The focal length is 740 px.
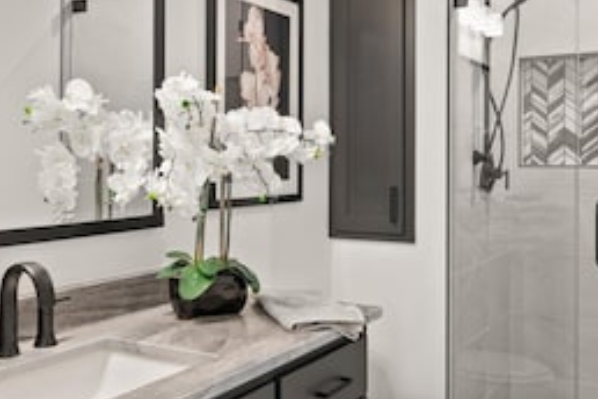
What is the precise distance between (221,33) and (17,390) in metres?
1.26

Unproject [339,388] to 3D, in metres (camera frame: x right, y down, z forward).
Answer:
(0.10, 0.47, 1.85)

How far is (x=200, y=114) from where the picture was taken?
1834mm

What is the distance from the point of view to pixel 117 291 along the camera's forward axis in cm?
190

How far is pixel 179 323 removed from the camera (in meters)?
1.86

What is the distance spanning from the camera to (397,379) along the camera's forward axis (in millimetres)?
2886

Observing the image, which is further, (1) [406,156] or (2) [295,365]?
(1) [406,156]

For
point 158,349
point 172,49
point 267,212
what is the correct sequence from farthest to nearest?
point 267,212 → point 172,49 → point 158,349

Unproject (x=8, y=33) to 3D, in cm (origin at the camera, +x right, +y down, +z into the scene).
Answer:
(-65, -37, 164)

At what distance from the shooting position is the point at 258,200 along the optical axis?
8.10 feet

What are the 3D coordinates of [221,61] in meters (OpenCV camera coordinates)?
(-0.25, -0.44, 2.32)

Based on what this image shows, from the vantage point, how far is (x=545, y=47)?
9.27ft

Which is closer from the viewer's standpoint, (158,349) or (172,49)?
(158,349)

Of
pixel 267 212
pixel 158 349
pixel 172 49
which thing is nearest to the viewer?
pixel 158 349

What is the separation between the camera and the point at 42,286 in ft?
5.07

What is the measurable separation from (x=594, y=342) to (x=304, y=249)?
3.89 ft

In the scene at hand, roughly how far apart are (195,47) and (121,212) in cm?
59

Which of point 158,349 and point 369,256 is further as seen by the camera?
point 369,256

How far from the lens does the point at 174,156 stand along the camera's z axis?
173 cm

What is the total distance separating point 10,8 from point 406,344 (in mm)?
1896

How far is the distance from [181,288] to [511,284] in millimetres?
1626

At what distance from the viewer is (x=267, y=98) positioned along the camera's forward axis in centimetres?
255

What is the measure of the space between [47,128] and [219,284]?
1.86ft
